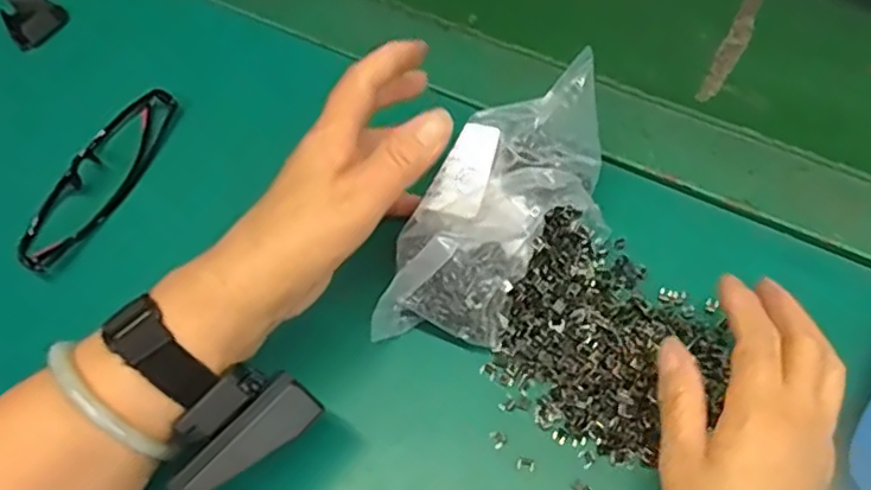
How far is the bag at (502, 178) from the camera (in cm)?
37.2
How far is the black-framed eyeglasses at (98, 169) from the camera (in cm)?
42.5
